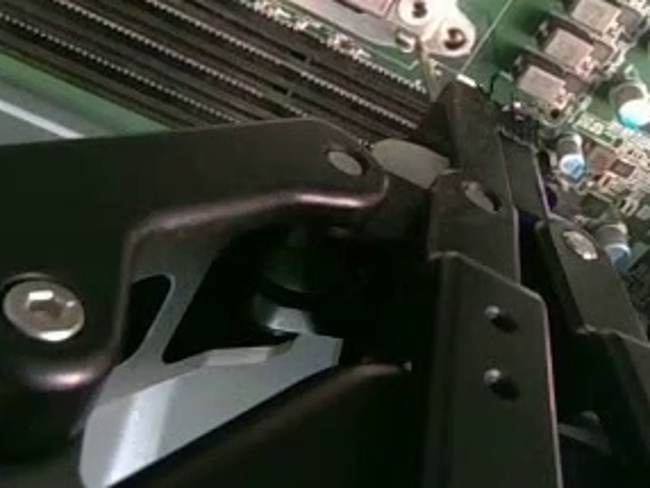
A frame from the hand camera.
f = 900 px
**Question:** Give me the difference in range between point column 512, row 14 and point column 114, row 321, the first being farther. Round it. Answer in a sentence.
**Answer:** Behind point column 114, row 321, at a greater camera distance, sits point column 512, row 14, by 5 inches.

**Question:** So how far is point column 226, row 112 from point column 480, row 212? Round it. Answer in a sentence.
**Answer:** Measured point to point, point column 226, row 112 and point column 480, row 212 are 5 inches apart.

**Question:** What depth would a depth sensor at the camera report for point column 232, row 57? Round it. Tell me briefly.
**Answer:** The camera depth at point column 232, row 57 is 8 inches.

